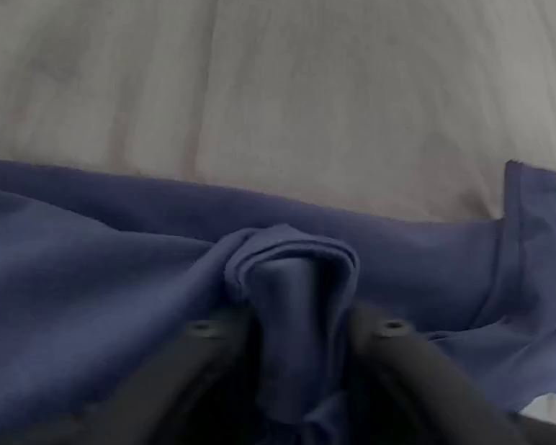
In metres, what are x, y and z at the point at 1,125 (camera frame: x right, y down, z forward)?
(-0.093, -0.027, 0.115)

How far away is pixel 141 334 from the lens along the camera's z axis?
114mm

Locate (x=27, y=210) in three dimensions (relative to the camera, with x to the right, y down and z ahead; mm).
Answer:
(-76, 0, 112)

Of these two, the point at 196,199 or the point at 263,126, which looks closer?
the point at 196,199

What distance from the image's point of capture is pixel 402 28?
217 mm

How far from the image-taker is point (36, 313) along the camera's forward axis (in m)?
0.11

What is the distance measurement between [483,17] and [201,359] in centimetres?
32.3

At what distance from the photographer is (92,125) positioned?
130 millimetres

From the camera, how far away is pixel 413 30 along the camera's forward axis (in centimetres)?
22.2

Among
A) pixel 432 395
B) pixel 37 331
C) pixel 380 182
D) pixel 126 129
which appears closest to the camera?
pixel 432 395

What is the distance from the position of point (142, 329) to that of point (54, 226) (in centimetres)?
4.0

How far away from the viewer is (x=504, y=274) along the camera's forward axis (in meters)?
0.17

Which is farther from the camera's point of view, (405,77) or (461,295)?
(405,77)

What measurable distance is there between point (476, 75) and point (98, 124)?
9.52 inches

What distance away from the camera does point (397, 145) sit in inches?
7.80

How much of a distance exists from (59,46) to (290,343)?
0.13m

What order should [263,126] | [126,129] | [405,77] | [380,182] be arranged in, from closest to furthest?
[126,129] → [263,126] → [380,182] → [405,77]

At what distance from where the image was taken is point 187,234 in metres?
0.14

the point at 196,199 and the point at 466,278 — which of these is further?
the point at 466,278

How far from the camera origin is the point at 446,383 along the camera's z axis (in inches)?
2.82

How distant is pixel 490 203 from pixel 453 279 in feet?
0.30

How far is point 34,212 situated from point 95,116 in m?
0.04

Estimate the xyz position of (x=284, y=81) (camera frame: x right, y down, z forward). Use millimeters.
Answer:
(2, -61, 171)
